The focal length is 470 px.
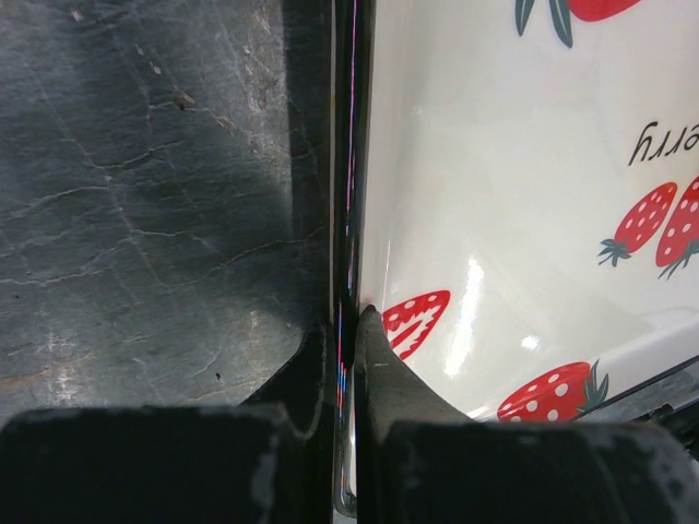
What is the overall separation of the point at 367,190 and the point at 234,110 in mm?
42

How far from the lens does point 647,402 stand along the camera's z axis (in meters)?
0.351

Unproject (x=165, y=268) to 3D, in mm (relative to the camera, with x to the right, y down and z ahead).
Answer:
(-45, 1, 117)

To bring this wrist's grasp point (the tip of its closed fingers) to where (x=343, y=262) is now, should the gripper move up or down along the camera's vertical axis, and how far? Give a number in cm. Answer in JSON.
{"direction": "up", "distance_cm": 1.9}

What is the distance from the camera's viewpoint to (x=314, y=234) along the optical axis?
13.1cm

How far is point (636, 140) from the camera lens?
16.8 cm

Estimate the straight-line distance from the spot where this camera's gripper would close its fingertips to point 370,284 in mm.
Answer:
14

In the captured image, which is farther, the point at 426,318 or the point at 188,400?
the point at 426,318

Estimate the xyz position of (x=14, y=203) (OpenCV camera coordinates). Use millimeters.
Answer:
(-67, -12, 94)

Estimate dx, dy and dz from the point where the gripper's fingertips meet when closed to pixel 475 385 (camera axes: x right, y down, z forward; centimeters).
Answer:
(5.9, 3.8, 6.8)

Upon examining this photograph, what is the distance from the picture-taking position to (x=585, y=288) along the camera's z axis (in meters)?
0.212

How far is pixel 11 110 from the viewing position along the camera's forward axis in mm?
85

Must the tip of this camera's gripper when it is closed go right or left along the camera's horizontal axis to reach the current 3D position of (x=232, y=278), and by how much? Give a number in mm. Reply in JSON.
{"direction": "left", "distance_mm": 31}

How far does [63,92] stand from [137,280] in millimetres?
45

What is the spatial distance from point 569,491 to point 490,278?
0.494ft

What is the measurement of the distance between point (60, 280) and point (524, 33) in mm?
129

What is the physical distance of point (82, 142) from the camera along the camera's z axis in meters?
0.093

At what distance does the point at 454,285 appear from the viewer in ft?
0.553

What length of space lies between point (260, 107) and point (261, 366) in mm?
82

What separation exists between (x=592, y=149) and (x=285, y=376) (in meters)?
0.132

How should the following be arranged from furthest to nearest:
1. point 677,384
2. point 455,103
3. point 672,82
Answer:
point 677,384 → point 672,82 → point 455,103

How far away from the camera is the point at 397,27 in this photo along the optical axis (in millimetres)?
107

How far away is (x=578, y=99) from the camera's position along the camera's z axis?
5.69 inches

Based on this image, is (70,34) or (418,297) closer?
(70,34)

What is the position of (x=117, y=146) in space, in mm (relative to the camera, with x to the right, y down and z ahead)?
(-47, -23, 96)

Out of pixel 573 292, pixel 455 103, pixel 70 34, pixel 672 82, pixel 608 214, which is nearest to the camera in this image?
pixel 70 34
